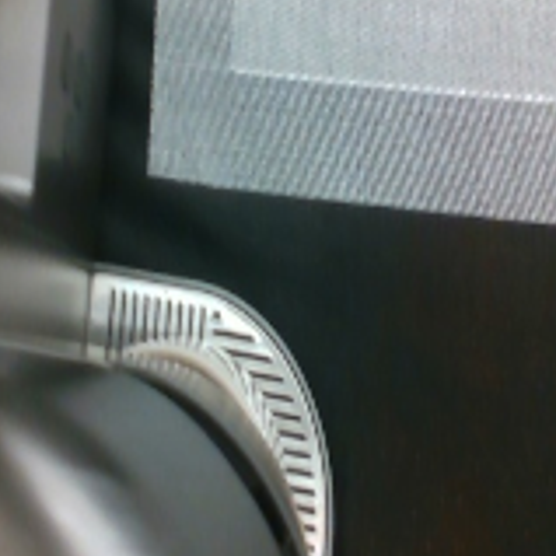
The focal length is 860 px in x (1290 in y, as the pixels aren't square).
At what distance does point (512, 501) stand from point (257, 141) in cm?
17.9

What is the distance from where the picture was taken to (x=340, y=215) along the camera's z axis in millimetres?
449

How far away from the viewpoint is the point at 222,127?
1.477 ft

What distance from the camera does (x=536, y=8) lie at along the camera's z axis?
45.6 centimetres

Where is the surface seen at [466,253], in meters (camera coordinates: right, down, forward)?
(0.098, -0.009, 0.449)

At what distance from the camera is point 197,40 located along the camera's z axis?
45.2cm

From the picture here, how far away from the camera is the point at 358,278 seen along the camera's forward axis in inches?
17.64

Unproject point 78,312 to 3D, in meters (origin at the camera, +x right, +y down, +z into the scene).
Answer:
(-0.095, 0.011, 0.408)

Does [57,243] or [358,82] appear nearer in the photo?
[57,243]

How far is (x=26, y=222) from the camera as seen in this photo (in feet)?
1.017

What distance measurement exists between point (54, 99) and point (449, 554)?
24.9cm

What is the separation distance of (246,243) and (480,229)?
12.1cm

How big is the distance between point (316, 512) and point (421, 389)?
0.236 ft

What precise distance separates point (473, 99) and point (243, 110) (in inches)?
4.76

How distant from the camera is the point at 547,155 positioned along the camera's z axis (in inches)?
17.82

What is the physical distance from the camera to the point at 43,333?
350 mm

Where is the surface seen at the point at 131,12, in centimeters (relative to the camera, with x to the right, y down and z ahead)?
(-7.8, -9.4, 45.1)

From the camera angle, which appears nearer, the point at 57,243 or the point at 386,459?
the point at 57,243

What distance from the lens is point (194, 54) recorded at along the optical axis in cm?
45.2

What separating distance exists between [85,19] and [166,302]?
0.334 feet

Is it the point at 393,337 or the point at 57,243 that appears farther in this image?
the point at 393,337
